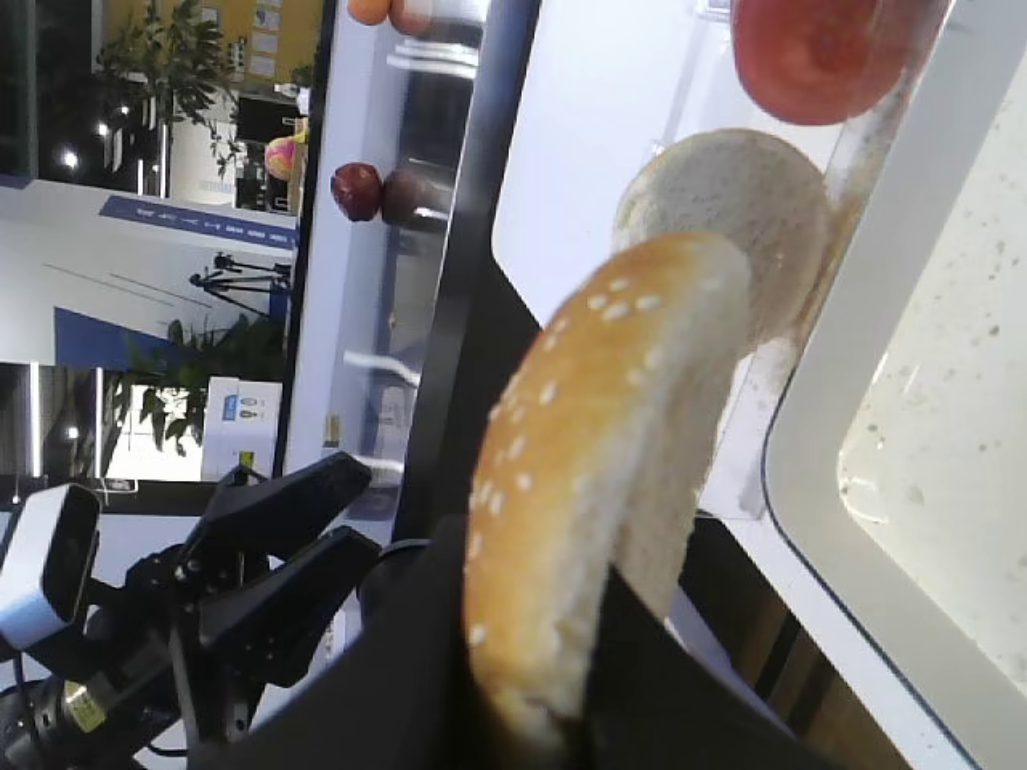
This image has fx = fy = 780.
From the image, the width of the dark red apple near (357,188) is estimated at seven centimetres.
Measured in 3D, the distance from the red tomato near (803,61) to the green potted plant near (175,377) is four hundred thirteen centimetres.
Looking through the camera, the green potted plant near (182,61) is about four hundred sixty-six centimetres away.
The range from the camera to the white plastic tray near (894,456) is twenty-six centimetres.
